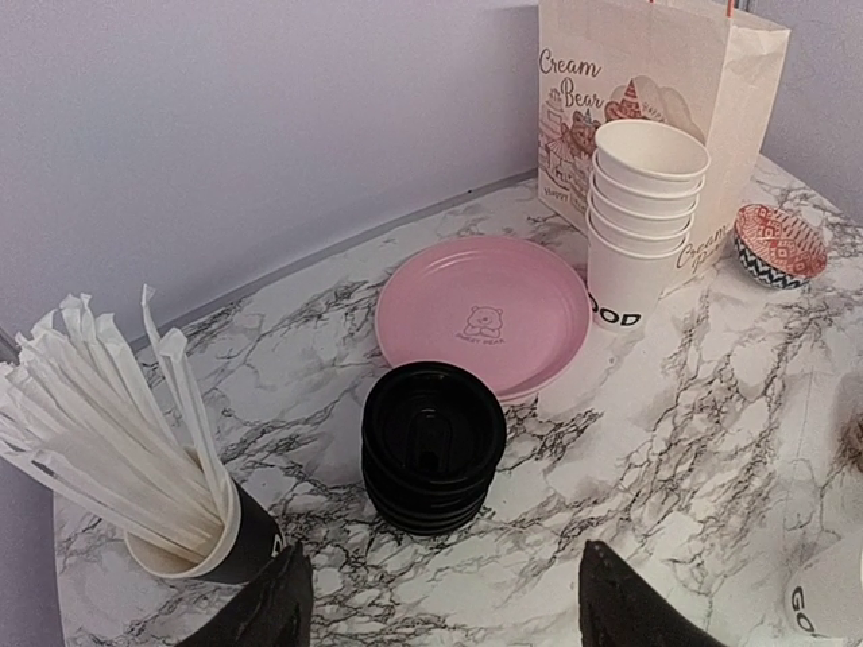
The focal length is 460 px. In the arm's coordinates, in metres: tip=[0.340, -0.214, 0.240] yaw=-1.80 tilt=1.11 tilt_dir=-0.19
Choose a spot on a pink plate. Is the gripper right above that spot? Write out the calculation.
Pink plate: pixel (492, 306)
Going straight down, the gripper lands at: (477, 618)
Error right in the picture ≈ 0.030 m
Error up in the picture ≈ 0.278 m
Picture right, in the arm's axes = (cos(yaw), sin(yaw)) = (cos(-1.80), sin(-1.80)) = (-0.227, -0.974)
Picture up, in the arm's axes = (-sin(yaw), cos(yaw)) = (0.974, -0.227)
Move = error right × picture right + error up × picture up = 0.030 × (-0.227, -0.974) + 0.278 × (0.974, -0.227) = (0.264, -0.092) m
Target = tip + move = (0.340, -0.214) + (0.264, -0.092) = (0.604, -0.306) m
Length of the move = √(0.264² + (-0.092)²) = 0.280 m
Lined up (within 0.02 m)? 0.280 ≥ 0.02, so no
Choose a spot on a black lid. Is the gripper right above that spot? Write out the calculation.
Black lid: pixel (433, 421)
Going straight down, the gripper lands at: (477, 618)
Error right in the picture ≈ -0.021 m
Error up in the picture ≈ 0.122 m
Picture right, in the arm's axes = (cos(yaw), sin(yaw)) = (cos(-1.80), sin(-1.80)) = (-0.227, -0.974)
Picture up, in the arm's axes = (-sin(yaw), cos(yaw)) = (0.974, -0.227)
Move = error right × picture right + error up × picture up = -0.021 × (-0.227, -0.974) + 0.122 × (0.974, -0.227) = (0.124, -0.007) m
Target = tip + move = (0.340, -0.214) + (0.124, -0.007) = (0.464, -0.221) m
Length of the move = √(0.124² + (-0.007)²) = 0.124 m
Lined up (within 0.02 m)? 0.124 ≥ 0.02, so no
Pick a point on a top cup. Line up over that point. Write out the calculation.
Top cup: pixel (649, 155)
Going straight down, the gripper lands at: (477, 618)
Error right in the picture ≈ 0.162 m
Error up in the picture ≈ 0.291 m
Picture right, in the arm's axes = (cos(yaw), sin(yaw)) = (cos(-1.80), sin(-1.80)) = (-0.227, -0.974)
Picture up, in the arm's axes = (-sin(yaw), cos(yaw)) = (0.974, -0.227)
Move = error right × picture right + error up × picture up = 0.162 × (-0.227, -0.974) + 0.291 × (0.974, -0.227) = (0.247, -0.224) m
Target = tip + move = (0.340, -0.214) + (0.247, -0.224) = (0.587, -0.438) m
Length of the move = √(0.247² + (-0.224)²) = 0.333 m
Lined up before moving (within 0.02 m)? 0.333 ≥ 0.02, so no
